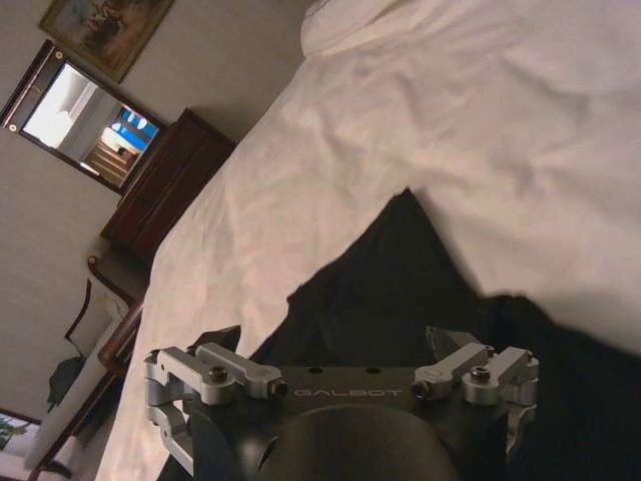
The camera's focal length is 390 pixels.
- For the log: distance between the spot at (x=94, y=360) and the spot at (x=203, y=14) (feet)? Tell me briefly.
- About 9.2 ft.
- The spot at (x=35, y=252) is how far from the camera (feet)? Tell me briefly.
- The depth is 10.5 ft.
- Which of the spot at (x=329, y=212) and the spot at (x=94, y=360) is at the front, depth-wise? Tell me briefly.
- The spot at (x=329, y=212) is closer to the camera.
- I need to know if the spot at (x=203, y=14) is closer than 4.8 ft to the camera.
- No
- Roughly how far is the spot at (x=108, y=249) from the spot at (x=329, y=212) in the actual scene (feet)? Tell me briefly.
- Estimated: 9.2 ft.
